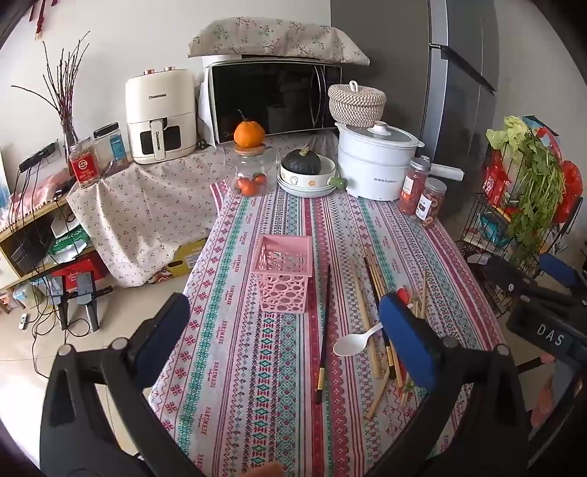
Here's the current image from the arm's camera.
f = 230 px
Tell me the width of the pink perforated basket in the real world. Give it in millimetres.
72 mm
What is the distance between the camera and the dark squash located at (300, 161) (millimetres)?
545 mm
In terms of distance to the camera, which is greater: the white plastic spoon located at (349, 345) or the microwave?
The microwave
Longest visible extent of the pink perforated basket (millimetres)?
115 mm
